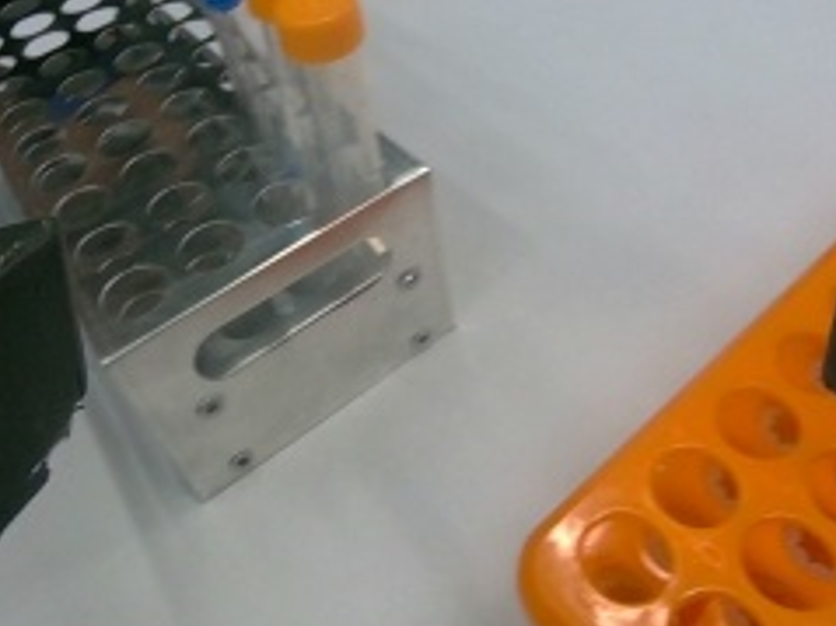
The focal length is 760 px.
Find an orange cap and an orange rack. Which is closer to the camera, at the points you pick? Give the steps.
Orange cap: pixel (320, 12), depth ≈ 17.7 cm
Orange rack: pixel (746, 550), depth ≈ 15.4 cm
Compare the depths: 15.4 < 17.7
Answer: orange rack
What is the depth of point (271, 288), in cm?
20.4
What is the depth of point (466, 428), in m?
0.239
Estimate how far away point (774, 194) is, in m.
0.285
